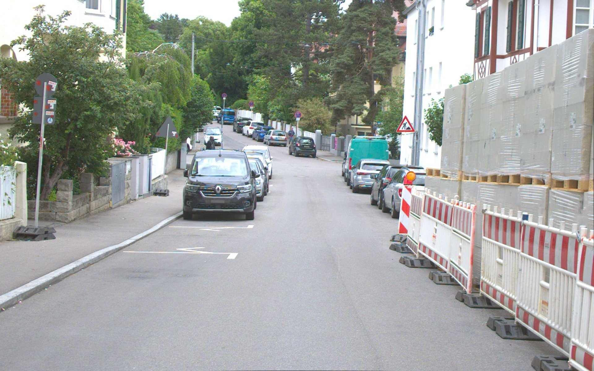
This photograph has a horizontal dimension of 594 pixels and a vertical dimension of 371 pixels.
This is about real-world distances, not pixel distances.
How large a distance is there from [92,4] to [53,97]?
8.25 m

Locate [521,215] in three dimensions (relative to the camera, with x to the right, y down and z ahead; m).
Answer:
(2.20, 0.32, 10.30)

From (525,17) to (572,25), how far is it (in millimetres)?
3161

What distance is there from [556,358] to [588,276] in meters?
1.57

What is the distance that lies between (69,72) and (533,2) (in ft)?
49.9

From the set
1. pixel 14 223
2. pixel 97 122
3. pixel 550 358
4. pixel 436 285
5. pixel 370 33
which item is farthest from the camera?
pixel 370 33

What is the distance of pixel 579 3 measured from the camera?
29.6 m

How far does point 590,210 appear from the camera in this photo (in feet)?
28.9

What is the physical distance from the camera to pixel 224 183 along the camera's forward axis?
26470mm

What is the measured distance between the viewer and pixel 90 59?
2245cm

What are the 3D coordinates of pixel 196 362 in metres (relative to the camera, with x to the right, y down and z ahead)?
(-0.76, 1.38, 8.12)

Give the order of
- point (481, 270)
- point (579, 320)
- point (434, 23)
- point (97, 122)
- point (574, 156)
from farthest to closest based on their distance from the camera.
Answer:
point (434, 23) > point (97, 122) > point (481, 270) > point (574, 156) > point (579, 320)

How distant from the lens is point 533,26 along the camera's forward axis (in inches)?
1227

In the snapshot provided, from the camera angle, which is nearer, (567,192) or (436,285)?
(567,192)

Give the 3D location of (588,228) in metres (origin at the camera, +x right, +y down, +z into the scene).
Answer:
(2.45, 0.39, 8.85)

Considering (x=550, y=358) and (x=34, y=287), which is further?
(x=34, y=287)

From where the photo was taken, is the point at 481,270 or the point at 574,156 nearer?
the point at 574,156

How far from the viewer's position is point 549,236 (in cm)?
885

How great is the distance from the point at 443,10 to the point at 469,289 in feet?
128

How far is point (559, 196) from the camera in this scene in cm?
982

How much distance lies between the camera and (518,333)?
375 inches

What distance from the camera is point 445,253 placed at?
1491cm

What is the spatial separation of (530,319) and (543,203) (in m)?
1.38
